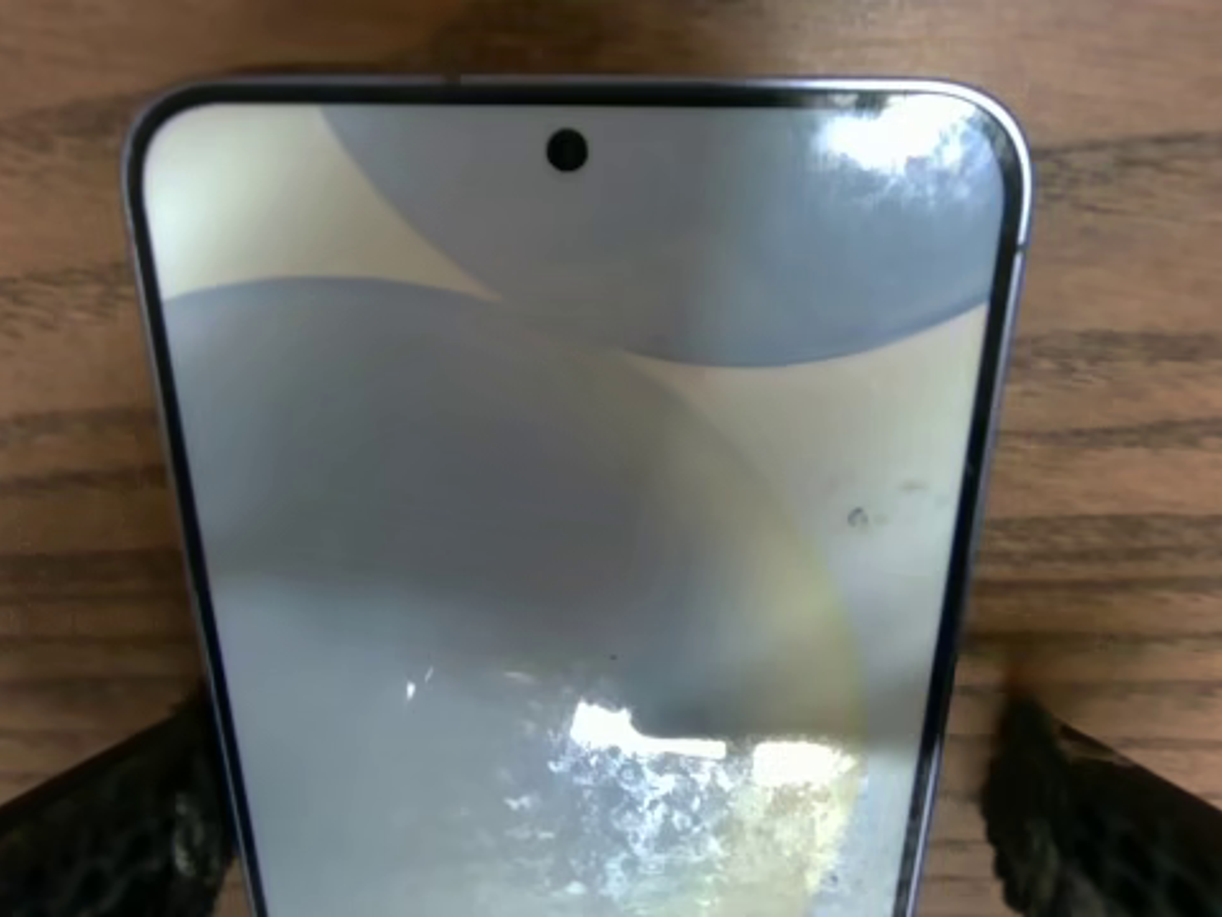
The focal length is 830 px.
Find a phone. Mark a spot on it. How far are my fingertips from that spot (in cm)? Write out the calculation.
Where the fingertips would meet: pixel (617, 752), depth ~ 9.5 cm
Phone: pixel (581, 322), depth ~ 8.1 cm
Forward = object depth - fingertip depth = 8.1 - 9.5 = -1.4 cm
Right of the fingertips ~ -0.3 cm
Down from the fingertips ~ -4.7 cm
Distance = sqrt(forward**2 + right**2 + down**2) = sqrt((-1.4)**2 + (-0.3)**2 + (-4.7)**2) = 4.9 cm
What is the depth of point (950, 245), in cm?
7.5
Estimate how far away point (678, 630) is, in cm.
9.0
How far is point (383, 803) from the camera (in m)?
0.10
